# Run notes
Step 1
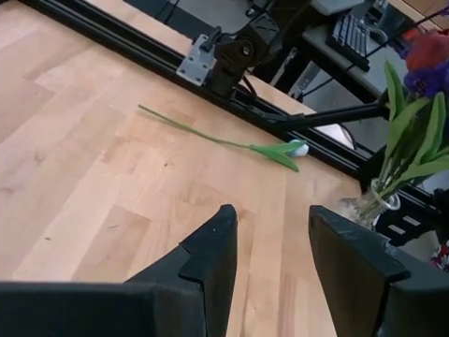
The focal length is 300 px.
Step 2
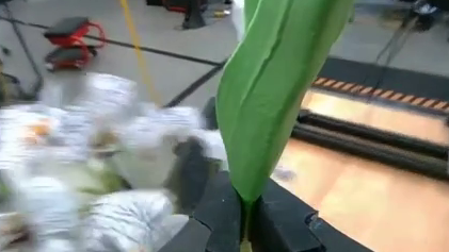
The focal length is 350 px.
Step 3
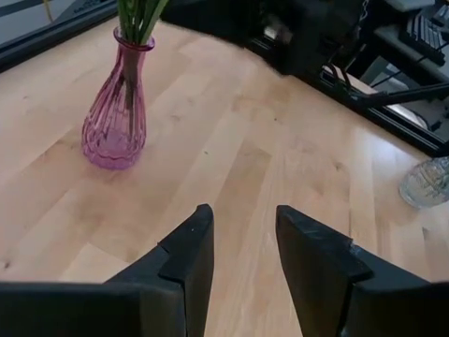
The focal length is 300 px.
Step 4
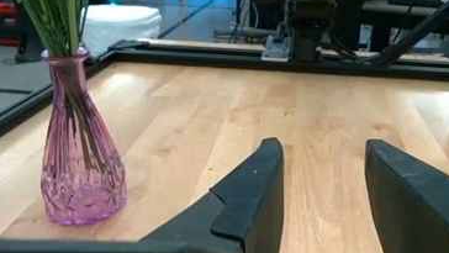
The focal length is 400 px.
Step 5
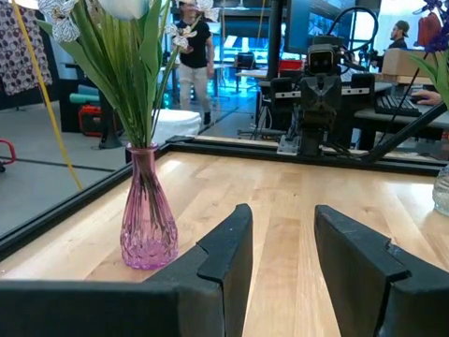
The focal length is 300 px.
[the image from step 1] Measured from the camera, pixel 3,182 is 33.4 centimeters away.
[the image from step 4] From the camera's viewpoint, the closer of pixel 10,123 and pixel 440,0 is pixel 10,123.
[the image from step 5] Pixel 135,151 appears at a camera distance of 33.7 centimeters.
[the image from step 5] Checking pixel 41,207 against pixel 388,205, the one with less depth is pixel 388,205.
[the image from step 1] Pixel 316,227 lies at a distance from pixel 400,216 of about 70.2 centimeters.
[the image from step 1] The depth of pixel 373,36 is 120.6 centimeters.
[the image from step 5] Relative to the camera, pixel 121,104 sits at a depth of 31.8 centimeters.
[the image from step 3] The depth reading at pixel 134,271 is 6.2 centimeters.
